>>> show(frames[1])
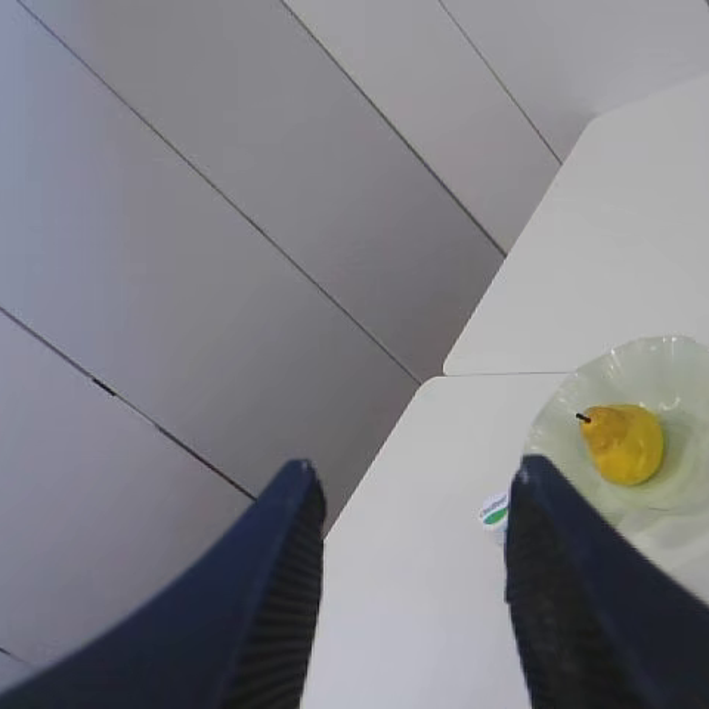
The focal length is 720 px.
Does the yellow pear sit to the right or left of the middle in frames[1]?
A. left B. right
B.
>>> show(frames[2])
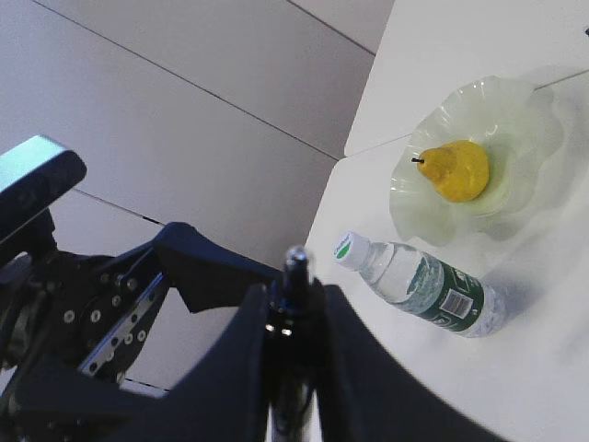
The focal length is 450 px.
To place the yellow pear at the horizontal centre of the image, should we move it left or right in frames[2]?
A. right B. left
B.
